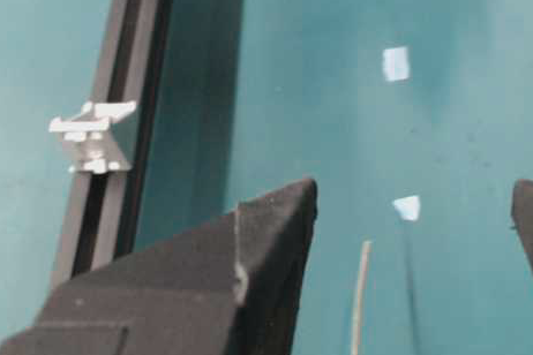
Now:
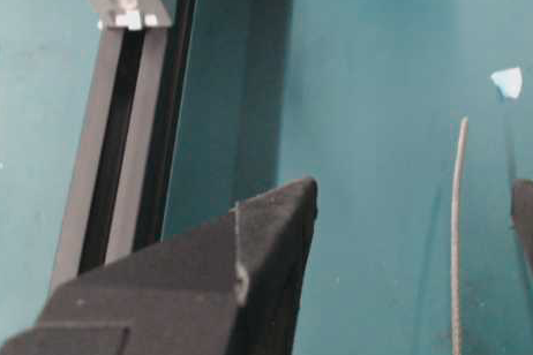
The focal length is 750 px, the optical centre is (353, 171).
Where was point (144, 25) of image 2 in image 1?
[108, 170]
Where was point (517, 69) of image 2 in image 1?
[415, 197]
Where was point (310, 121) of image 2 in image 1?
hidden
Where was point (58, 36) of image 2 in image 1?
[33, 171]
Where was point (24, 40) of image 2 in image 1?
[5, 175]
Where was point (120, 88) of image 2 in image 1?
[87, 221]
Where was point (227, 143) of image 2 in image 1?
hidden
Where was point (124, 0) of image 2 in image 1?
[92, 152]
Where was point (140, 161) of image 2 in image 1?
hidden
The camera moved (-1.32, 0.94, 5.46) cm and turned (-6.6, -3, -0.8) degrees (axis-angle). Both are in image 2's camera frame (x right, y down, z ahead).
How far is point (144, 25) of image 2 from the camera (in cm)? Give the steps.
Same point in image 1: (108, 170)
Lens distortion: small
With the camera's turn undone = (108, 170) rotated by (6.6, 3, 0.8) degrees = (150, 81)
Parallax in y = 81 - 25 = 56 px
Pixels from centre = 81 - 171 = -90 px
Depth = (focal length · move down - pixels from centre · move ahead) / parallax = (750 · 0.94 - (-90) · 5.46) / 56 = (705 - (-491.4)) / 56 = 1196.4 / 56 = 21.4 cm
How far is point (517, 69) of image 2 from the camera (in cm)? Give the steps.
Same point in image 1: (415, 197)
Lens distortion: small
With the camera's turn undone = (415, 197) rotated by (6.6, 3, 0.8) degrees = (455, 111)
Parallax in x = 455 - 517 = -62 px
Pixels from centre = 455 - 353 = 102 px
Depth = (focal length · move right - pixels from centre · move ahead) / parallax = (750 · (-1.32) - 102 · 5.46) / (-62) = (-990 - 556.92) / (-62) = -1546.92 / (-62) = 25.0 cm
